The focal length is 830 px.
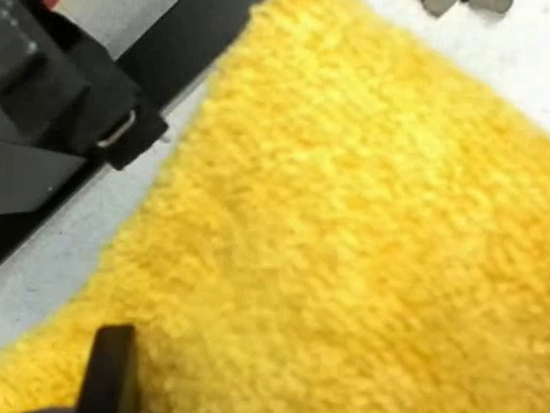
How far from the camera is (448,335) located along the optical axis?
143mm

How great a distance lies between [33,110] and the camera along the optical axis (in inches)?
7.04

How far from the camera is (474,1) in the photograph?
85.1 cm

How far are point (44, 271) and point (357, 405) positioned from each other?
2.768 feet

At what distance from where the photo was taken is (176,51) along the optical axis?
2.728 ft

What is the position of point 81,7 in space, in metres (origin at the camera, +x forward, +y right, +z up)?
(0.845, -0.198, 0.202)

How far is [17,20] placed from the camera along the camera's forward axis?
171mm

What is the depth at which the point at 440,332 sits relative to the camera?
143 millimetres

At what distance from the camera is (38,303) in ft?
3.074

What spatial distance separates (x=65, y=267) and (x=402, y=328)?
2.737ft

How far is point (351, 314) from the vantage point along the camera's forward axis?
142 millimetres

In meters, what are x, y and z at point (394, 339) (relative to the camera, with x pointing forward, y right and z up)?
(0.143, 0.020, -0.023)

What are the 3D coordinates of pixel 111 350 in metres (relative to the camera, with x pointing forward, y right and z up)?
(0.139, -0.028, -0.025)

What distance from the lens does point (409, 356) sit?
0.470 ft
